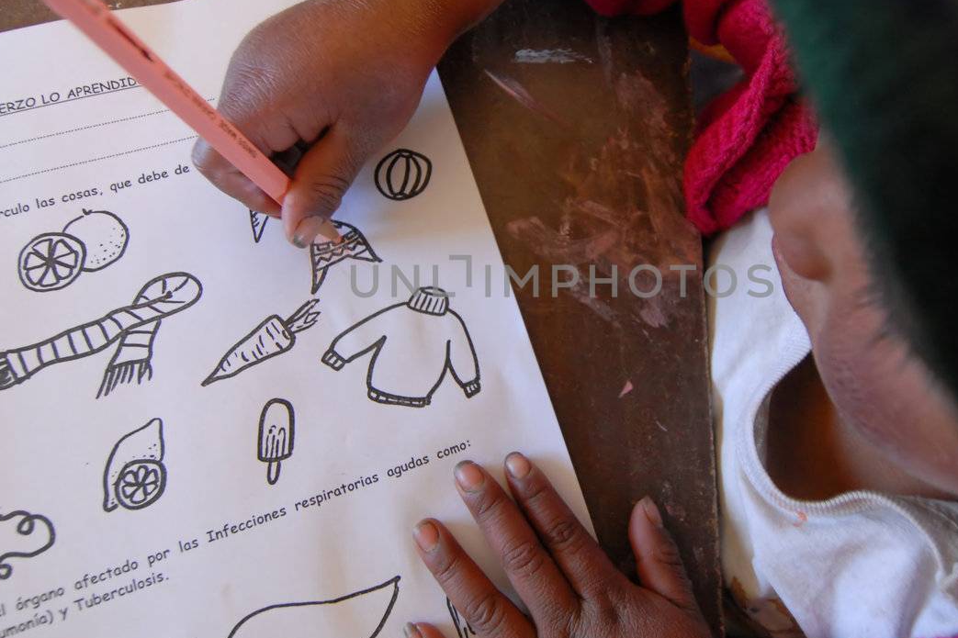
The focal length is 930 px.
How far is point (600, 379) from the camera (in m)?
0.268
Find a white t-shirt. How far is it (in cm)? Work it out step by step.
Pixel: (847, 532)
Opposite edges: (715, 245), (948, 633)
Apparent size = √((948 − 715)² + (633 − 245)²) = 453 px
True size ≈ 13.5 cm
Distance = focal length × true size / apparent size = 930 × 13.5 / 453 = 27.7 cm
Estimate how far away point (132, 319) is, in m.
0.254
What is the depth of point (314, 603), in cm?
24.1
